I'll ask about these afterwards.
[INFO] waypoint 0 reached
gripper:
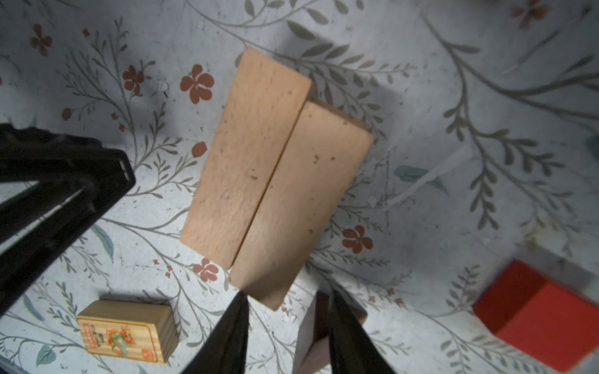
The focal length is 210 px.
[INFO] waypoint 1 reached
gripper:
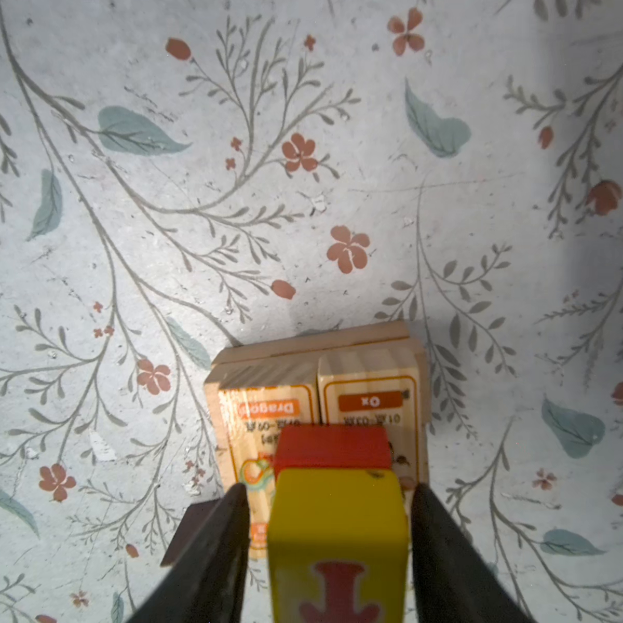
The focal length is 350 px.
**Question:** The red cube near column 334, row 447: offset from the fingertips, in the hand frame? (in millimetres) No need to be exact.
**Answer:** right by 2 millimetres; up by 14 millimetres; forward by 5 millimetres

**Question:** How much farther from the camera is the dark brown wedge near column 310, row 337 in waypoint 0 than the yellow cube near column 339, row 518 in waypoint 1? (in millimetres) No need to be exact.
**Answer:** 21 millimetres

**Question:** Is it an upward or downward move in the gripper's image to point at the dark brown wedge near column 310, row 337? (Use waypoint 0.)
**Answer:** down

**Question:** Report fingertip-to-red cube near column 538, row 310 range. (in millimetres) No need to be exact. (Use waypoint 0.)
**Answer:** about 98 millimetres

